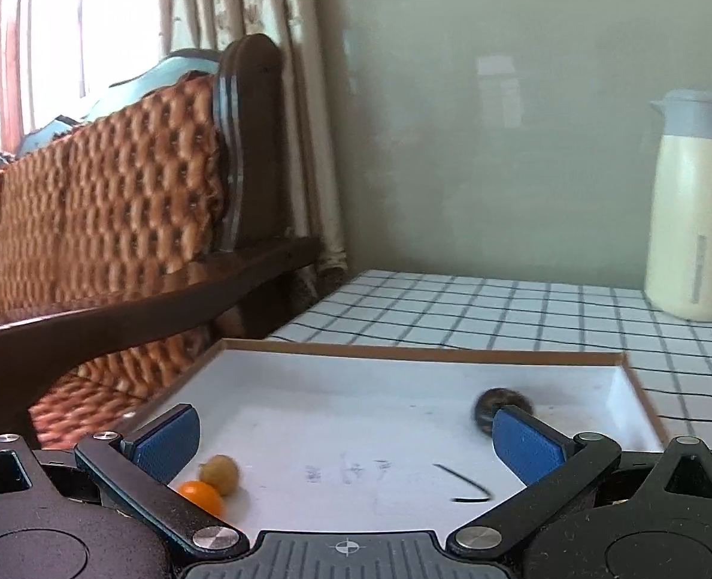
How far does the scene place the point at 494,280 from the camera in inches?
24.79

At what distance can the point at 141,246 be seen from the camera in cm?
67.0

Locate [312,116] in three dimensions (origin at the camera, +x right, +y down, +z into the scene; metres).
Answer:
(-0.069, -0.279, 0.686)

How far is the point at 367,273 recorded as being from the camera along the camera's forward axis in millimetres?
719

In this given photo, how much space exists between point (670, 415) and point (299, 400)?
1.011ft

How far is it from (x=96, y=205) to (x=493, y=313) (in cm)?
72.4

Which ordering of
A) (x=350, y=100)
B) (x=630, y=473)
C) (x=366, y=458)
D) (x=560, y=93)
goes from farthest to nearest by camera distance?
(x=350, y=100) → (x=560, y=93) → (x=366, y=458) → (x=630, y=473)

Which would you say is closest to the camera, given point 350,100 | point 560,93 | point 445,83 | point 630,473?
point 630,473

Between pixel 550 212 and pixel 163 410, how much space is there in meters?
0.563

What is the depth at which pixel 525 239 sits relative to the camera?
0.636 meters

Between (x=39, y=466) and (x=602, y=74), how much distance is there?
2.280 feet

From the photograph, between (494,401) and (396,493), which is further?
(494,401)

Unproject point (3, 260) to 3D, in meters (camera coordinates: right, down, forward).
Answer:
(-1.013, -0.091, 0.998)

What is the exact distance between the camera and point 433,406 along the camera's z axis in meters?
0.336

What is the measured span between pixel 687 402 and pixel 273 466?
336 millimetres

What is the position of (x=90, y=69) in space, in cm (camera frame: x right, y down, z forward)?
(-83.1, -69.8, 110.6)

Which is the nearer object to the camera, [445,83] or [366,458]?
[366,458]

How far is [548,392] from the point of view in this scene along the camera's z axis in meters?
0.314

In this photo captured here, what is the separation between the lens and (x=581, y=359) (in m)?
0.303

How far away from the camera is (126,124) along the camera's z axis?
70.1cm

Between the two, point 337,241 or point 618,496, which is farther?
point 337,241

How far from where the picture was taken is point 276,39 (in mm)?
652

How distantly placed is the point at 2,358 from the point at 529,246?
66.2cm
